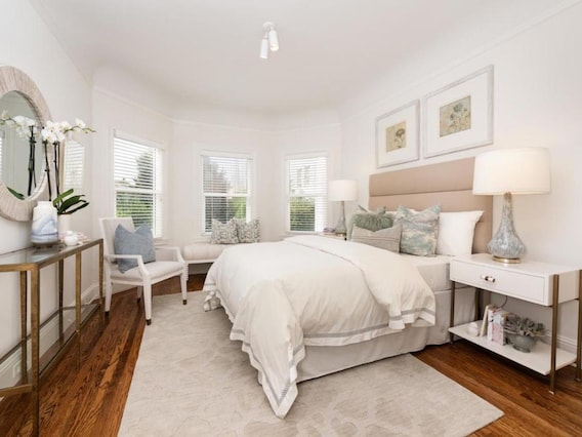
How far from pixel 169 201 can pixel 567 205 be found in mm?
4528

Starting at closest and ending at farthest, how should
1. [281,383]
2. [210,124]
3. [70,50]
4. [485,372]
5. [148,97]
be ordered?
[281,383] < [485,372] < [70,50] < [148,97] < [210,124]

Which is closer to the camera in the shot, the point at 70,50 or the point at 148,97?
the point at 70,50

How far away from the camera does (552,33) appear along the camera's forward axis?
7.07 feet

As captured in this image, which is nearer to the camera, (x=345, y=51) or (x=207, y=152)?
(x=345, y=51)

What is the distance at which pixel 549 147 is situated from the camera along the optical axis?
2191 millimetres

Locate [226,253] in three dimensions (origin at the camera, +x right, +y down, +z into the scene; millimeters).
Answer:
(-619, 339, 2620)

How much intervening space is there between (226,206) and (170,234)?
1.07 meters

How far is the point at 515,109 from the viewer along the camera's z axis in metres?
2.39

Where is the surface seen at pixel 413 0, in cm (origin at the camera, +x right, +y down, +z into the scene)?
(100, -179, 233)

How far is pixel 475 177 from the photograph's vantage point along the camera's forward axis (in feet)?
7.13

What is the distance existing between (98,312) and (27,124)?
174cm

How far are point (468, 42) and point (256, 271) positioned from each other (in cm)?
288

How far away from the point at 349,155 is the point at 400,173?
1.20 metres

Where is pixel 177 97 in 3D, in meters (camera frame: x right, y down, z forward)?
(-1.74, -1.83, 4.14)

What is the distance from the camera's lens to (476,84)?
267 centimetres

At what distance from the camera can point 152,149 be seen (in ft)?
13.2

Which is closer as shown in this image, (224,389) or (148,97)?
(224,389)

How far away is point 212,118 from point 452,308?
4.31 meters

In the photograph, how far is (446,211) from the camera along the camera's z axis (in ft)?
9.38

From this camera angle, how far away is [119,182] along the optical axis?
11.5 feet

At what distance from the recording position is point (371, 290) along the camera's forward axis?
5.98 ft

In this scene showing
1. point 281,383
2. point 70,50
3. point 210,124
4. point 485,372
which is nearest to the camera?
point 281,383
